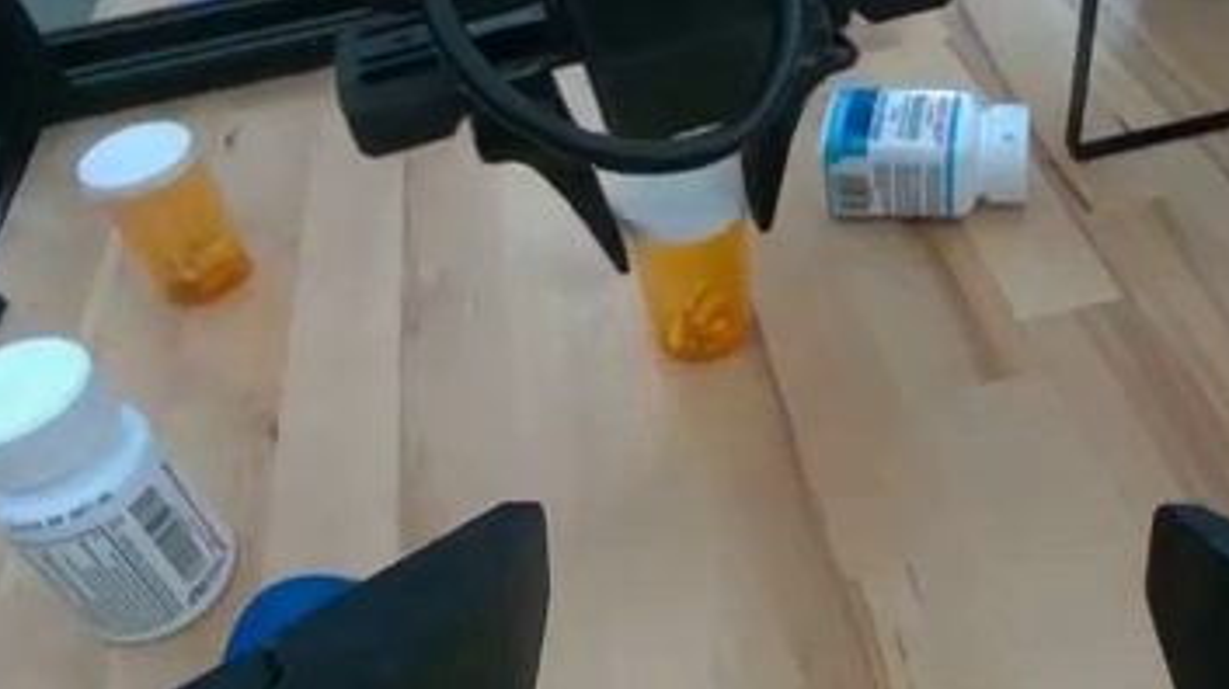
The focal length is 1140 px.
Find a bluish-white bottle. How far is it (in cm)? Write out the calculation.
Pixel: (920, 144)
Endpoints: (819, 153), (1028, 153)
Apparent size = 1028 - 819 = 209 px
True size ≈ 8.2 cm
Depth = focal length · true size / apparent size = 1140 · 8.2 / 209 = 44.7 cm
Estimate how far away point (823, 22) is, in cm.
32.8
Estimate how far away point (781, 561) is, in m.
0.357
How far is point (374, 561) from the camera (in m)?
0.373
